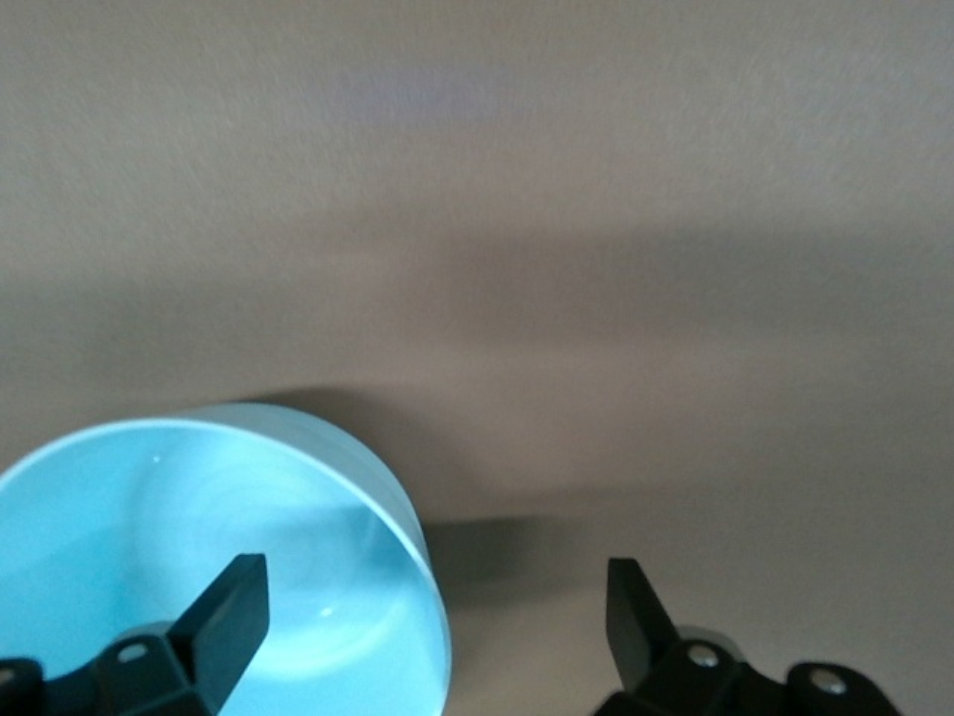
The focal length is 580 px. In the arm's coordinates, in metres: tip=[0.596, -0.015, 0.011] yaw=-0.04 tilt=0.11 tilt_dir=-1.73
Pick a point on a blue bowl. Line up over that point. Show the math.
Blue bowl: pixel (179, 522)
Spot straight below the gripper: (446, 540)
Error right in the picture ≈ -0.081 m
Error up in the picture ≈ 0.008 m
Picture right, in the arm's axes = (cos(yaw), sin(yaw)) = (cos(-0.04), sin(-0.04)) = (0.999, -0.040)
Picture up, in the arm's axes = (-sin(yaw), cos(yaw)) = (0.040, 0.999)
Move = error right · picture right + error up · picture up = -0.081 · (0.999, -0.040) + 0.008 · (0.040, 0.999) = (-0.081, 0.011) m
Goal = tip + move = (0.596, -0.015) + (-0.081, 0.011) = (0.515, -0.004) m
Distance to move = √((-0.081)² + 0.011²) = 0.082 m
Lined up before the move (within 0.02 m)? 0.082 ≥ 0.02, so no
